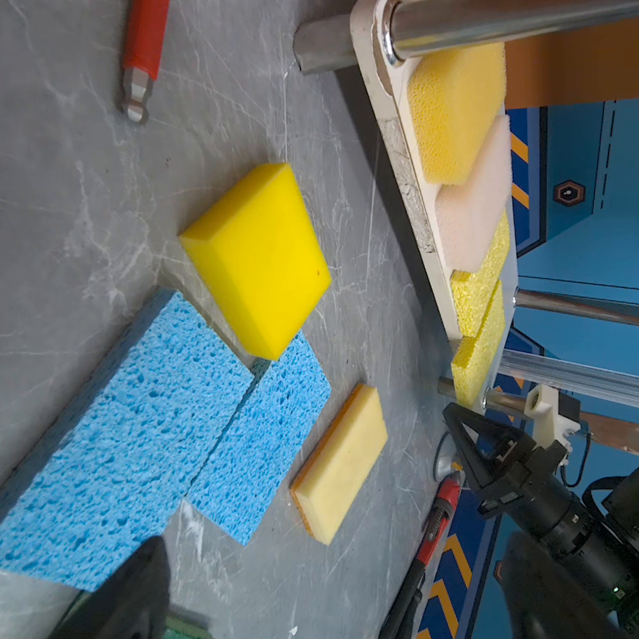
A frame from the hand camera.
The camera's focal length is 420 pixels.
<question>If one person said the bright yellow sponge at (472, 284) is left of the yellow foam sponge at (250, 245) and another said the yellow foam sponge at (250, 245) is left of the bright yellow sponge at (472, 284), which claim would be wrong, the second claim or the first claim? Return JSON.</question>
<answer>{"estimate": "the first claim"}</answer>
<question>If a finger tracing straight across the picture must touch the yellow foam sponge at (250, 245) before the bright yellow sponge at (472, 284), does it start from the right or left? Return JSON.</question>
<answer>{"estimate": "left"}</answer>
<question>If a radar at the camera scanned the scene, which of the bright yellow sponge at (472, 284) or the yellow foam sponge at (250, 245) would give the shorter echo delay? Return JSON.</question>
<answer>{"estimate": "the yellow foam sponge"}</answer>
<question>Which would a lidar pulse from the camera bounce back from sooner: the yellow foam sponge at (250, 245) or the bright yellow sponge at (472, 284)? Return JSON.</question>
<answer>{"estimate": "the yellow foam sponge"}</answer>
